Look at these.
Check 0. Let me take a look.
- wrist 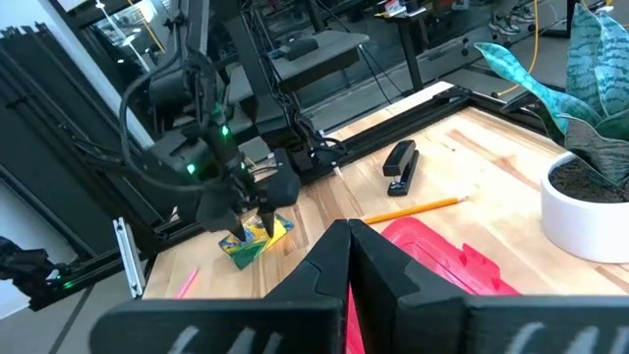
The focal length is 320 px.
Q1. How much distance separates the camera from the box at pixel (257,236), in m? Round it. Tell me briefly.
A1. Approximately 0.5 meters.

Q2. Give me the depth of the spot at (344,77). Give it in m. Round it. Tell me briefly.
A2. 3.6 meters from the camera.

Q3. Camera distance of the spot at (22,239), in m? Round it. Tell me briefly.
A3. 2.4 meters or so.

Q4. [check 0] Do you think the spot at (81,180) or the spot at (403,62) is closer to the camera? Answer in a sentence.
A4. I'd say the spot at (81,180).

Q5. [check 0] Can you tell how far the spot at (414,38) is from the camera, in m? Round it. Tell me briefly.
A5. Approximately 3.5 meters.

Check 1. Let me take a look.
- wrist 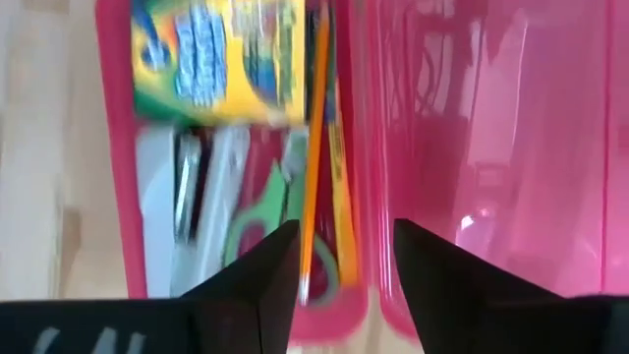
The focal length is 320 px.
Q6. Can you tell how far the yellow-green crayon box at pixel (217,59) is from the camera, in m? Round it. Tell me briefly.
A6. Close to 0.2 meters.

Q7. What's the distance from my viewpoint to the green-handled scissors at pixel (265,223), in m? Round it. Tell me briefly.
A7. 0.2 meters or so.

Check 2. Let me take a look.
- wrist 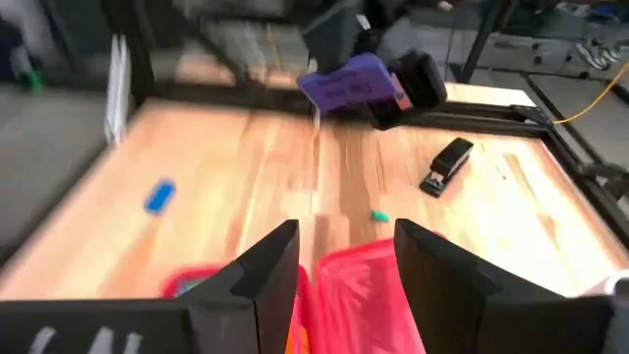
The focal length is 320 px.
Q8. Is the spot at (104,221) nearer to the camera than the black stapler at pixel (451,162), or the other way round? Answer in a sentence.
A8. The spot at (104,221) is nearer the lens.

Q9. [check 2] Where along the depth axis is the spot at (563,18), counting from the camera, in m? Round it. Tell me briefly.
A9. Approximately 2.9 meters.

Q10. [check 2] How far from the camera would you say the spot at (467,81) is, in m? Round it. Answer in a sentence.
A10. It's 2.5 meters away.

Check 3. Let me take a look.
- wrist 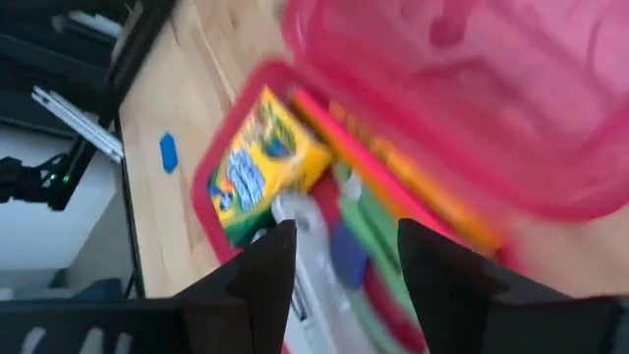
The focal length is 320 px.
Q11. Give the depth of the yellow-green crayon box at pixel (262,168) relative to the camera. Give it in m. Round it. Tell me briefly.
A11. Approximately 0.2 meters.

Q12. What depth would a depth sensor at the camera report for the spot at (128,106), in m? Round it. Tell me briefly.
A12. Depth: 0.5 meters.

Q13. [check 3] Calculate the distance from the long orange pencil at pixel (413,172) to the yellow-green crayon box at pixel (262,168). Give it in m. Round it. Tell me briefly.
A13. Best guess: 0.1 meters.

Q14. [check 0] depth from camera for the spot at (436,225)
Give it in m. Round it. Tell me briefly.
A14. Estimated at 0.4 meters.

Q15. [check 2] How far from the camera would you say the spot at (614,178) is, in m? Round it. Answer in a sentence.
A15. It's about 0.5 meters away.

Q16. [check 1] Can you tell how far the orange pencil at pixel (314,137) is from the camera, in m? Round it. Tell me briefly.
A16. Depth: 0.2 meters.

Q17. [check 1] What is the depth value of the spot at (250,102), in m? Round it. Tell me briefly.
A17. Around 0.2 meters.

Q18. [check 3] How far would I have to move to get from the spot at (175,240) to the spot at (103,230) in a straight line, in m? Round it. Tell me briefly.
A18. roughly 3.0 meters

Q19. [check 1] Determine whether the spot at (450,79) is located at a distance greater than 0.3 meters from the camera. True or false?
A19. false

